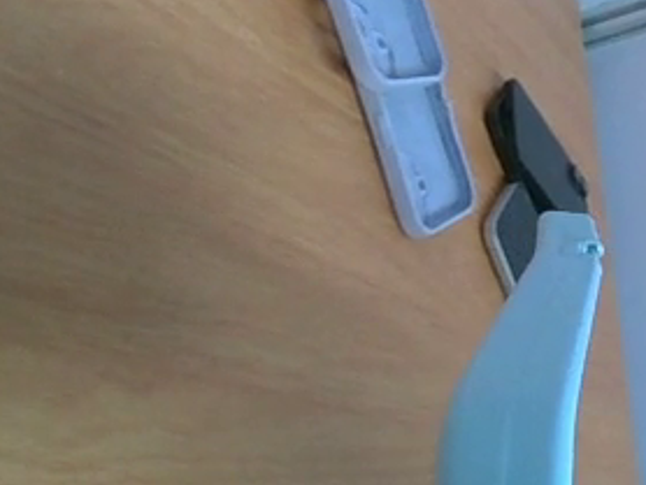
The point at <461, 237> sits 20 inches from the camera.
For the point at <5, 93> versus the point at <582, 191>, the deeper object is the point at <582, 191>.
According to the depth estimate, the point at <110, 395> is 11 inches from the camera.
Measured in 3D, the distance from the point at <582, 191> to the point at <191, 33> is 17 inches.
